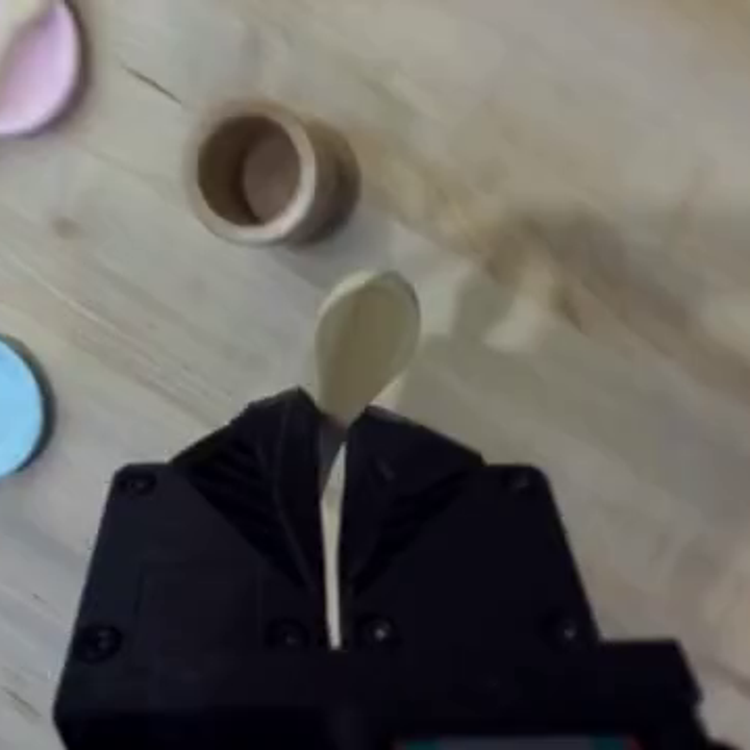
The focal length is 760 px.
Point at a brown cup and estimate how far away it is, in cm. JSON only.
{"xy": [269, 159], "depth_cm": 35.2}
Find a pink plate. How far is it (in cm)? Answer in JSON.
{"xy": [30, 96], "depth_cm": 37.2}
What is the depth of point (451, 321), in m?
0.362
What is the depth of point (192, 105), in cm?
36.7
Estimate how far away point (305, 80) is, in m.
0.356
